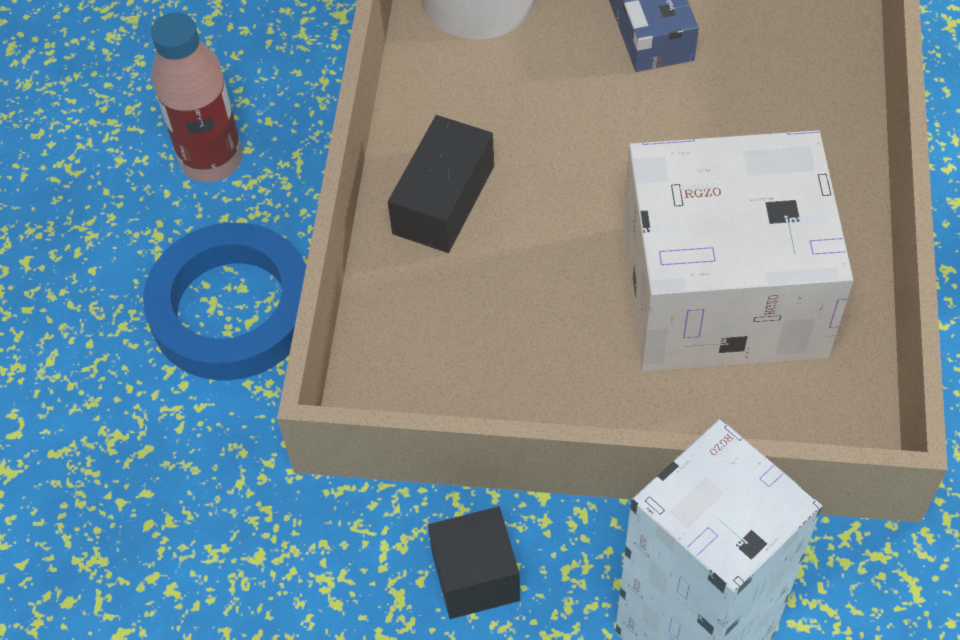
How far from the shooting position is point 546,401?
1023 mm

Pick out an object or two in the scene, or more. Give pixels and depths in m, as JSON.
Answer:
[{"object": "block", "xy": [474, 562], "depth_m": 0.920}]

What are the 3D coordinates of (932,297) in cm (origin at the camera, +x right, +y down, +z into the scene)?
(28.4, -1.4, 97.1)

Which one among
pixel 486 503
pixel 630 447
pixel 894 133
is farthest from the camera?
pixel 894 133

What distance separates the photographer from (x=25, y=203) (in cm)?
112.6

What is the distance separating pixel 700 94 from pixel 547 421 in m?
0.298

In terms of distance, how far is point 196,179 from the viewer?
113.0cm

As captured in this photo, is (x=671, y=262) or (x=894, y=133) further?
(x=894, y=133)

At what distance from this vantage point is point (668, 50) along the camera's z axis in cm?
115.4

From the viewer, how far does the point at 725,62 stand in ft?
3.838

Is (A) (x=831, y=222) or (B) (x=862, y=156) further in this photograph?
(B) (x=862, y=156)

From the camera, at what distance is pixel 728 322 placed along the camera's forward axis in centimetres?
98.5

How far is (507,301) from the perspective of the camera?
1065mm

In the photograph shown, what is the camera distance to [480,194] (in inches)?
43.82

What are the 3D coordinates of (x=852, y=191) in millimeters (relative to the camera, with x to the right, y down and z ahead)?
(266, -92, 1104)

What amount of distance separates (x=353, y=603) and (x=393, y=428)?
115mm

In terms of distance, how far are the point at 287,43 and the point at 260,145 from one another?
10.0 cm

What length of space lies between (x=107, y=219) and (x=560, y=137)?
33.4cm
